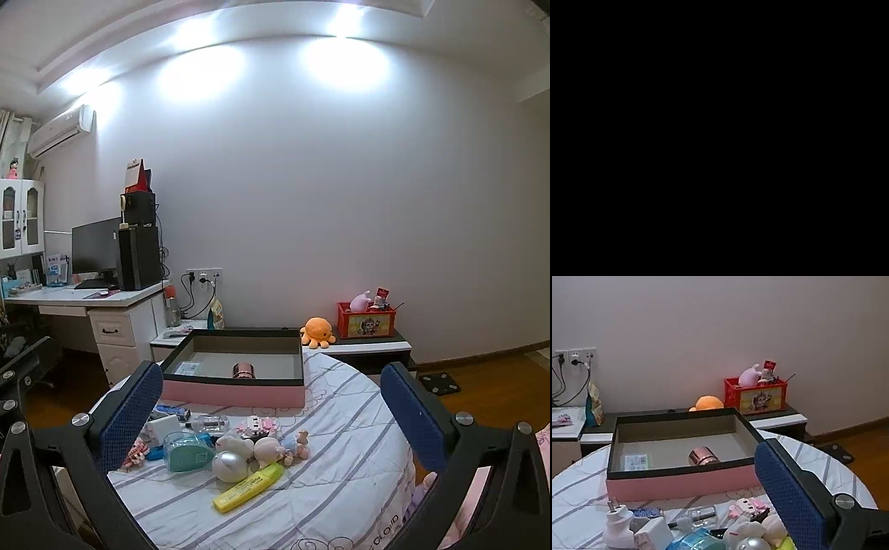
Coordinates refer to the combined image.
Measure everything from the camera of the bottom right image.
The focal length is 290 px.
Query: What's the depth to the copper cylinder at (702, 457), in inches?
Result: 19.3 inches or so.
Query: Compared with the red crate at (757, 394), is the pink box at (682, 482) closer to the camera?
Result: Yep
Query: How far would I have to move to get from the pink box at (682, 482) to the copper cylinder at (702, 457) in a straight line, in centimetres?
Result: They're about 6.5 centimetres apart.
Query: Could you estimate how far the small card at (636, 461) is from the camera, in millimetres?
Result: 478 millimetres.
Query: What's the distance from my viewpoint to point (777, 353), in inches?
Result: Looks like 68.4 inches.
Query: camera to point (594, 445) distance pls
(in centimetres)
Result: It's 123.6 centimetres away.
